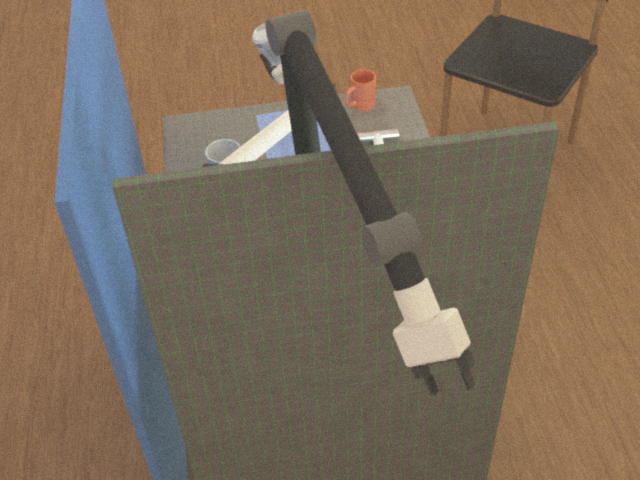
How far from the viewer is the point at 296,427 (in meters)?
1.871

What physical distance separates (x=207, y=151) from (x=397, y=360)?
0.722 m

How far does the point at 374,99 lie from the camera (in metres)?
2.314

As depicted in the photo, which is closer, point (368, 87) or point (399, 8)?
point (368, 87)

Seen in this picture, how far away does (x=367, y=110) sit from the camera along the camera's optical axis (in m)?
2.320

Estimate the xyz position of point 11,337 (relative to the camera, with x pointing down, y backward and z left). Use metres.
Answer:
(0.323, -2.859, 1.022)

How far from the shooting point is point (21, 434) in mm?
2598

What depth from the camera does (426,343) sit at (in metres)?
1.224

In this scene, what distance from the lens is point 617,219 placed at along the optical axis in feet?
10.295

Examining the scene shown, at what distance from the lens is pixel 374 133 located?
2.211 metres

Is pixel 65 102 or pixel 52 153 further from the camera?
pixel 52 153

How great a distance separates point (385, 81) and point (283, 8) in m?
0.784

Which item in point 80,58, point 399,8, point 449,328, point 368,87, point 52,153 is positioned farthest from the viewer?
point 399,8

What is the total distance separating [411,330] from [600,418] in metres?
1.561

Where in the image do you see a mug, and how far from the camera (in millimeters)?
(362, 90), 2271 millimeters

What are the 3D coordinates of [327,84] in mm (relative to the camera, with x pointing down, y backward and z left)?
(-242, -1344, -12)

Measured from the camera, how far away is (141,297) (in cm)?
201.7

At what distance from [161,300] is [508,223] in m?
0.623
